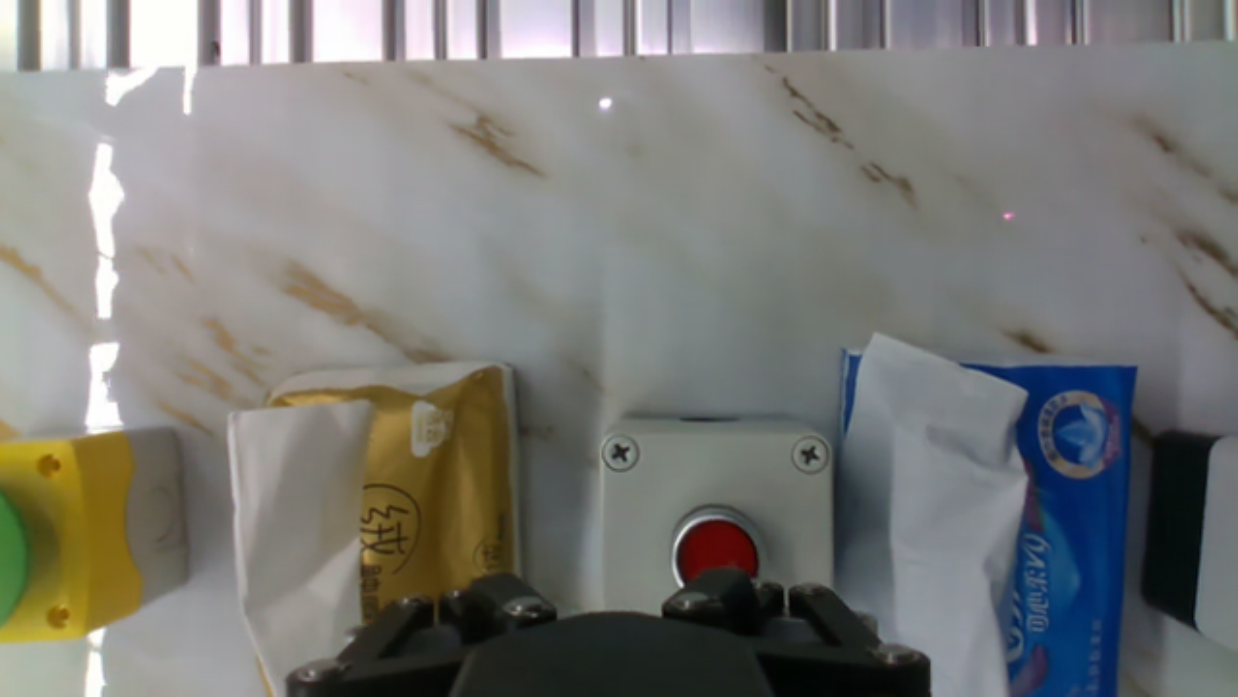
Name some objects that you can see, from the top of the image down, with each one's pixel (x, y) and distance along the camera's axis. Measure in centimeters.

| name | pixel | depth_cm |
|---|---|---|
| blue tissue pack | [1074, 426] | 30.5 |
| yellow tissue pack | [438, 515] | 31.0 |

